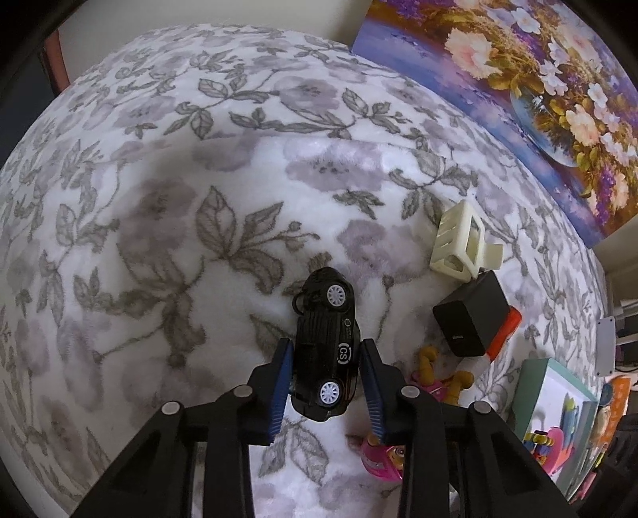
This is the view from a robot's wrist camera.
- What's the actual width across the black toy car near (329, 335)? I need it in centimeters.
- I'd say 2.9 centimeters.
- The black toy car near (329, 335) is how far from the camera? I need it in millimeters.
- Somewhere near 101 millimeters.
